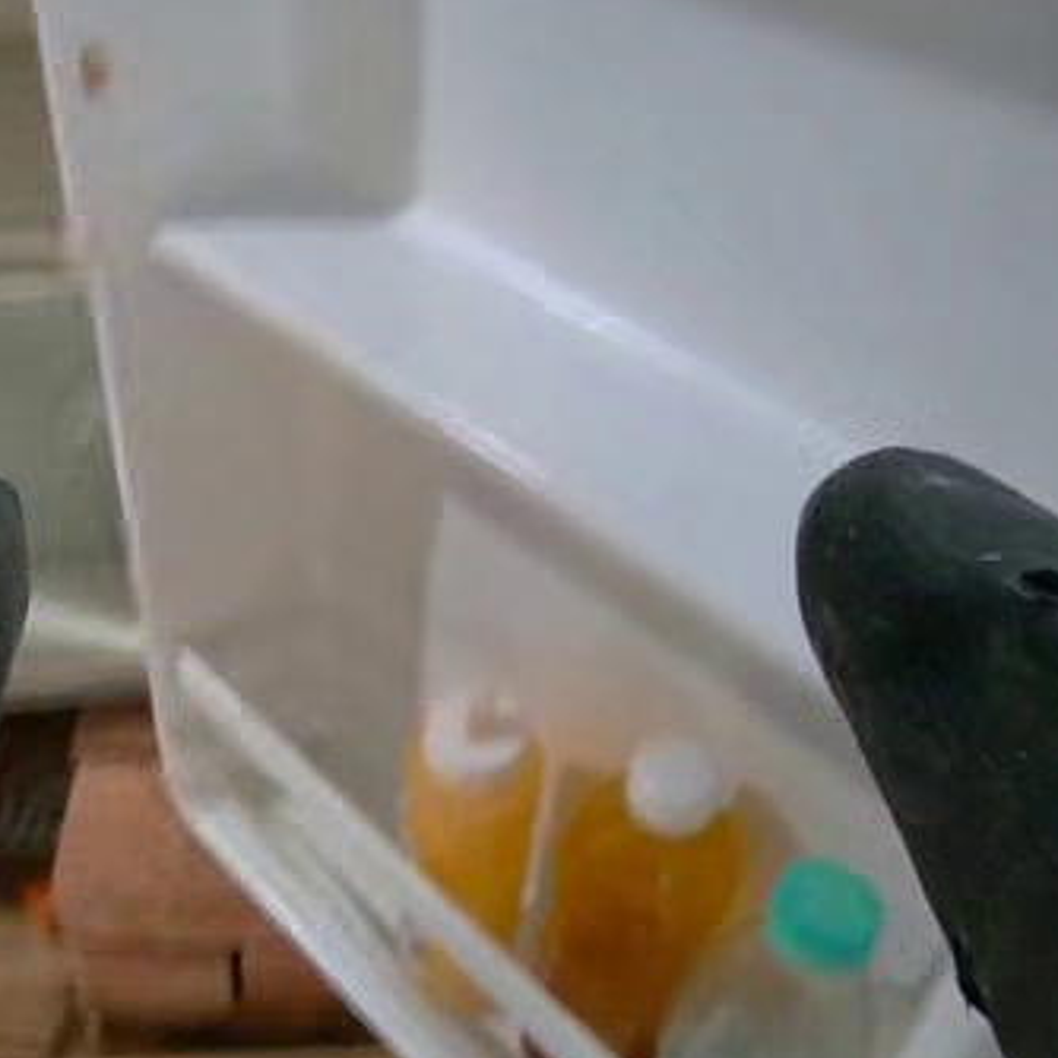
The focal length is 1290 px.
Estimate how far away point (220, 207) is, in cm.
42.1
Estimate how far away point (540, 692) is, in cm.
47.0
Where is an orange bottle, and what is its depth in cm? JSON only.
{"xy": [654, 847], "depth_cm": 40.6}
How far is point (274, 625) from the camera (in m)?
0.55
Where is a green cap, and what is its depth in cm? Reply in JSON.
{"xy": [825, 920], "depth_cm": 35.9}
